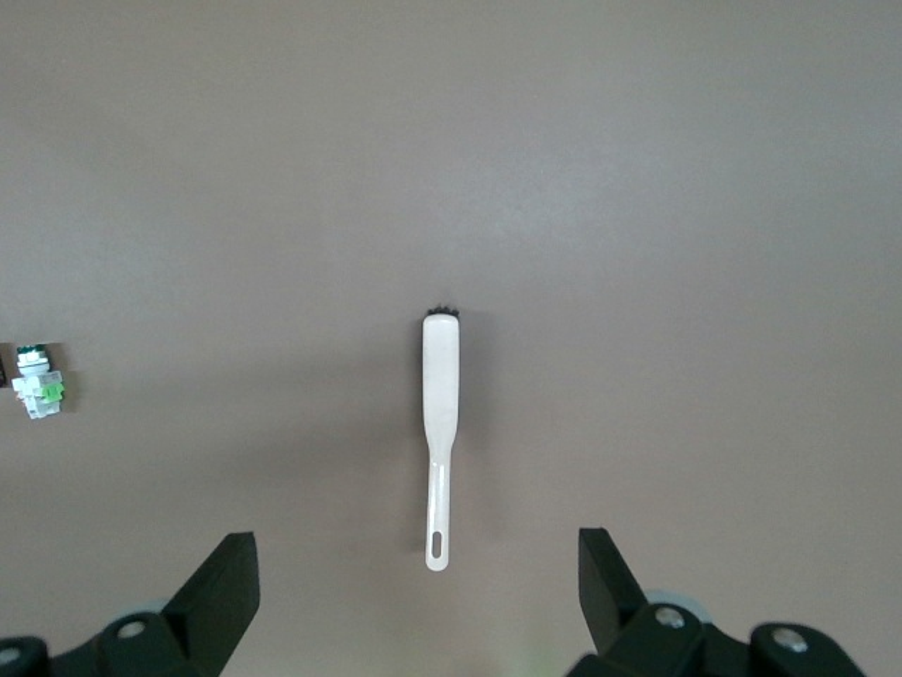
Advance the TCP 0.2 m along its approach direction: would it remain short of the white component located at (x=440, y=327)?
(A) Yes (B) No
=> (A) Yes
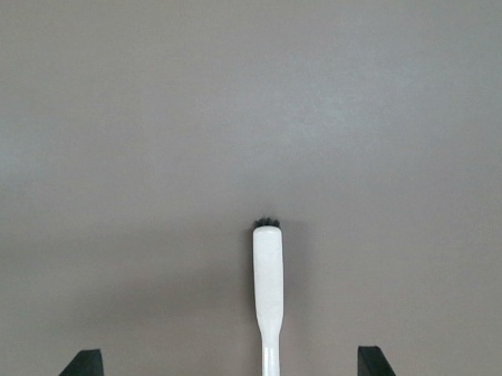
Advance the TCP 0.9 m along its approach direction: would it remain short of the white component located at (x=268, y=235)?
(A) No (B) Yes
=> (A) No
